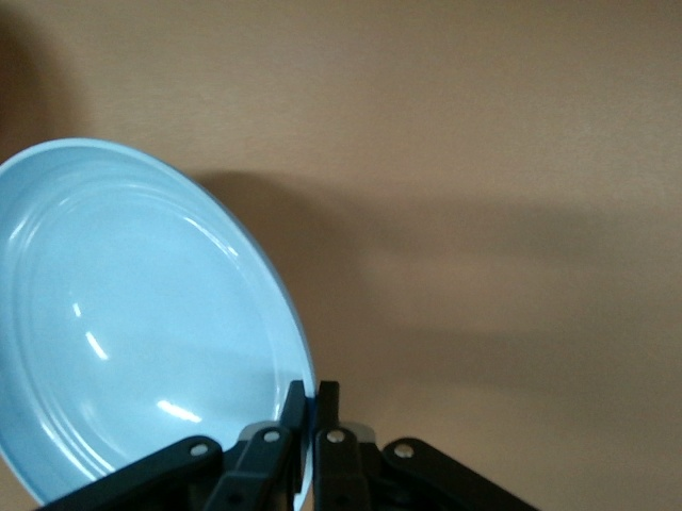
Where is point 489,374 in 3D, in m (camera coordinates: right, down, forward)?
(0.090, 0.072, 0.253)

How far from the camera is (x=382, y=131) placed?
0.227 metres

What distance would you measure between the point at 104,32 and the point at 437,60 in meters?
0.184

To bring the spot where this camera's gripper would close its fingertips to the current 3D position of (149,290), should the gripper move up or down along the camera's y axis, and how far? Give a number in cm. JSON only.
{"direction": "up", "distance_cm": 4.5}

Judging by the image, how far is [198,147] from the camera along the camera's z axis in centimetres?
23.5

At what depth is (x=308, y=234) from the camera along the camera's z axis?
0.789 feet

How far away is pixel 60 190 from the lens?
17.4 cm

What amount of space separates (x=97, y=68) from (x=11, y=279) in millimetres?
124

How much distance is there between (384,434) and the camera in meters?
0.266

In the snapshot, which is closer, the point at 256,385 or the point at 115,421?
the point at 256,385

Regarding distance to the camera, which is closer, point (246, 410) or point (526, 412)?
point (246, 410)

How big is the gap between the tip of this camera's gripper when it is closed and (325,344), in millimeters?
90

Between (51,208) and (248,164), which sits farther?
(248,164)

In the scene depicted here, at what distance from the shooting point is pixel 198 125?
23.2 cm

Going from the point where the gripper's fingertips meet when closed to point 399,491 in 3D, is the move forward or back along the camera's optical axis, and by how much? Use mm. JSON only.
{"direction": "back", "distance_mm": 59}

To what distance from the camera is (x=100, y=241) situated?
0.185 m

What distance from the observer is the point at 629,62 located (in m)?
0.214

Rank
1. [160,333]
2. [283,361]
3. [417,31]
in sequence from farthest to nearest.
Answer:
[417,31], [160,333], [283,361]

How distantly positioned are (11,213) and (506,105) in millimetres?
244

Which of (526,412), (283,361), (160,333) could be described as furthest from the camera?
(526,412)

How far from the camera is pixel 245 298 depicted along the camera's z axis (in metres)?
0.176

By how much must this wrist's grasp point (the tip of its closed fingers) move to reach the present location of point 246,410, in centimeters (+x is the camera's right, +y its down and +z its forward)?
(-3.3, 1.0, 2.3)

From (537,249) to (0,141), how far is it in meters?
0.321

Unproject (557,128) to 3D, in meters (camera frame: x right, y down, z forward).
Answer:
(0.116, -0.070, 0.222)

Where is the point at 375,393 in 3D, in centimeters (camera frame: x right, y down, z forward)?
(2.0, 8.6, 25.9)

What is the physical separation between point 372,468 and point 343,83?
190 millimetres

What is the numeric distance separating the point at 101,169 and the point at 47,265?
0.205ft
